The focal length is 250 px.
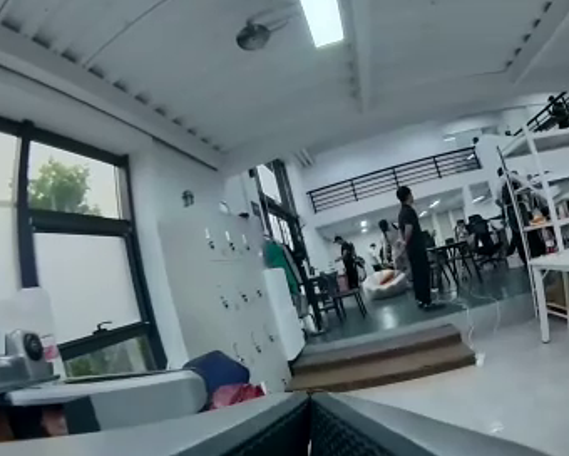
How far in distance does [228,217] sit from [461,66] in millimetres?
2910

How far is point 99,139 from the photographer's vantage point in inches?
69.94

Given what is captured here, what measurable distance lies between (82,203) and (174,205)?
29.96 inches

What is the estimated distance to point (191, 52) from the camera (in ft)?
5.499

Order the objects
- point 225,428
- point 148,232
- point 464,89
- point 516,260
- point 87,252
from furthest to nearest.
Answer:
point 516,260 → point 464,89 → point 148,232 → point 87,252 → point 225,428

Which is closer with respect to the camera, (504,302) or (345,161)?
(504,302)

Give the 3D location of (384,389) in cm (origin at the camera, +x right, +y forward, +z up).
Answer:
(81.5, 171.9, -132.9)

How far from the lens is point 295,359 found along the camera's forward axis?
247.7 cm

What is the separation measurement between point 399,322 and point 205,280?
85.85 inches

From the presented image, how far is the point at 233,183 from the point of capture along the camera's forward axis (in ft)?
11.141

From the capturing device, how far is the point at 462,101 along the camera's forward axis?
93.19 inches

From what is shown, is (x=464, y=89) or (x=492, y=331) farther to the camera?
(x=464, y=89)

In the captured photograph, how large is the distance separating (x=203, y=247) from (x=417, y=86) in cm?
282.2

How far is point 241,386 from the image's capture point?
127.6cm

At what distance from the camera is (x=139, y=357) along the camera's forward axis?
173.6 centimetres

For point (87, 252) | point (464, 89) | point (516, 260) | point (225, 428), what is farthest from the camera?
point (516, 260)

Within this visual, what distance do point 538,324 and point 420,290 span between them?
55.71 inches

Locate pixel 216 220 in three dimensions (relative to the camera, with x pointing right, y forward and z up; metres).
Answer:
(-0.539, 2.000, 0.065)

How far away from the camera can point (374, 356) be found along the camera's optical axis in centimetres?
213.8

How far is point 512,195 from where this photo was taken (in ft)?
6.954

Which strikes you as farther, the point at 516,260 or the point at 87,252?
the point at 516,260

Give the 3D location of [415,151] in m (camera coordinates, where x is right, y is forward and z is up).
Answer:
(2.318, 4.153, 1.430)

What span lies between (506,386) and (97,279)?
2.992 metres
